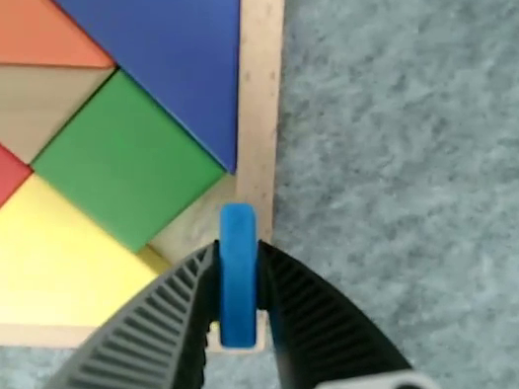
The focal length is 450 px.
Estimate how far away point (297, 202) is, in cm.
12.6
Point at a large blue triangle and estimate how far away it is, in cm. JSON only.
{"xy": [163, 17], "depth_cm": 9.8}
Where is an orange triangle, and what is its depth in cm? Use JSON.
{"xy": [12, 25], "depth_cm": 9.8}
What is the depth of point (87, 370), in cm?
8.0
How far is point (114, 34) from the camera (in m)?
0.099
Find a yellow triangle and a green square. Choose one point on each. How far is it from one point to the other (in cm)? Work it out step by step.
Yellow triangle: pixel (40, 267), depth ≈ 12.4 cm
Green square: pixel (121, 161), depth ≈ 11.1 cm
Gap in the image plane ≈ 3.9 cm
Depth gap = 12.4 - 11.1 = 1.3 cm
Total distance = √(gap in the image plane² + depth gap²) = √(3.9² + 1.3²) = 4.1 cm
